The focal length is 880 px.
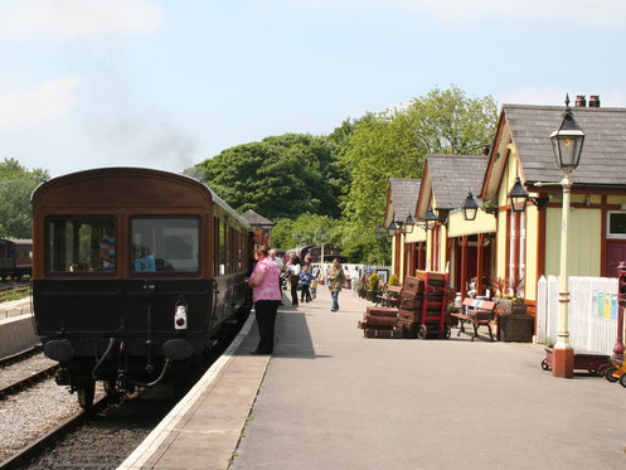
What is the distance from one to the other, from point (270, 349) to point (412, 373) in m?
2.61

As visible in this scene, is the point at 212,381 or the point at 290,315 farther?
the point at 290,315

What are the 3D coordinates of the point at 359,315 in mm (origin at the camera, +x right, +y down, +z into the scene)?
(1326, 2294, 25125)

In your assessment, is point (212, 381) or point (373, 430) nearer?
point (373, 430)

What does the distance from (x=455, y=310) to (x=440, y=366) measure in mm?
8152

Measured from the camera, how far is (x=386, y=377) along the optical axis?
1152 cm

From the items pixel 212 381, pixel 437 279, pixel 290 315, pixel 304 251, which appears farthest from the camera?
pixel 304 251

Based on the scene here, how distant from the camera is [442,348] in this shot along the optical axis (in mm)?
15655

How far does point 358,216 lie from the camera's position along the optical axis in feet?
181

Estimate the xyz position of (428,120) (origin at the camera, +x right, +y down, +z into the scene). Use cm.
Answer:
(706, -698, 5386)

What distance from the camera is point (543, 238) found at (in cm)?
1800

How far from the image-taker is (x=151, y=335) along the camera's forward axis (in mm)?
10660

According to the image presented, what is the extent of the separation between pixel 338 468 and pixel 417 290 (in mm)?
11062

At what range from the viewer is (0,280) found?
60.1m

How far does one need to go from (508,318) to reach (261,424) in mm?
10419

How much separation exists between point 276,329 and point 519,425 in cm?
1075

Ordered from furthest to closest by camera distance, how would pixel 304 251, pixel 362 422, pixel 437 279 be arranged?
pixel 304 251, pixel 437 279, pixel 362 422

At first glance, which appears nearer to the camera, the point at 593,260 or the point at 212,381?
the point at 212,381

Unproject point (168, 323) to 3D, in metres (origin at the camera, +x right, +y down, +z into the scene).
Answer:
(-1.75, 1.07, 10.71)

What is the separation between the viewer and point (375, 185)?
5405cm

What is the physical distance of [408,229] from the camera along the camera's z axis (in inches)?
1470

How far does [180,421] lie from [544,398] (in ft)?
14.3

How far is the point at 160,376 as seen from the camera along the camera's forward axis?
417 inches
